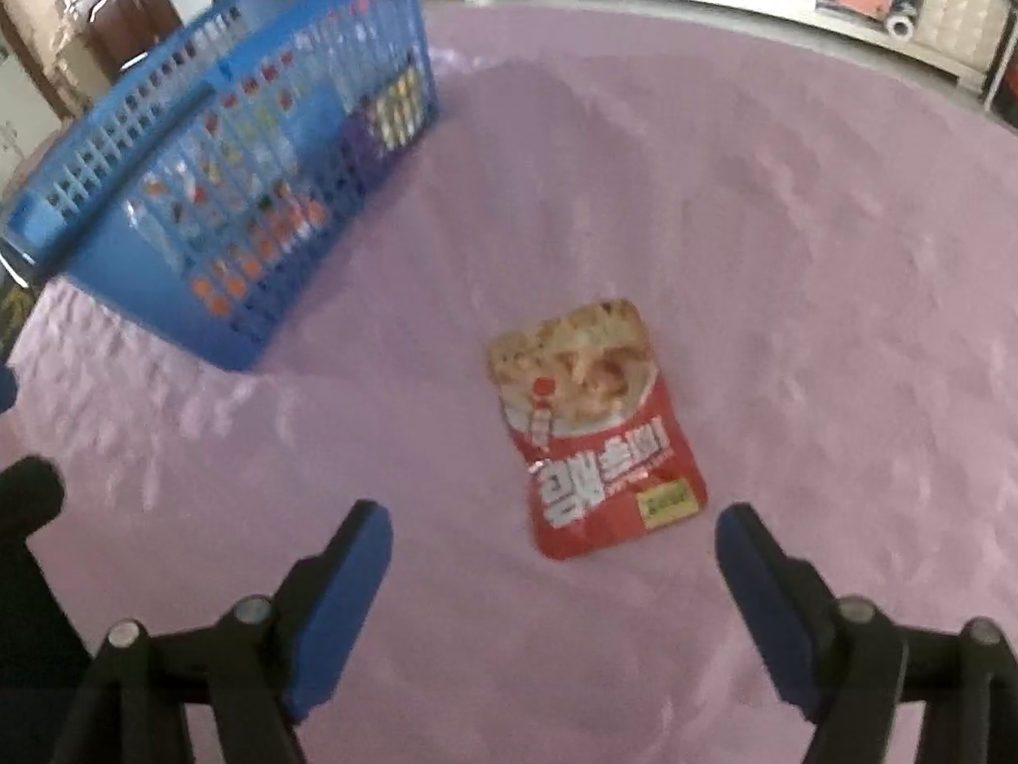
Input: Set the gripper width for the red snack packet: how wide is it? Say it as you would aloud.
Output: Fifty-eight millimetres
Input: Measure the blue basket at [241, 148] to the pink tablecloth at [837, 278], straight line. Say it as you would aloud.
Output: Two hundred sixty millimetres
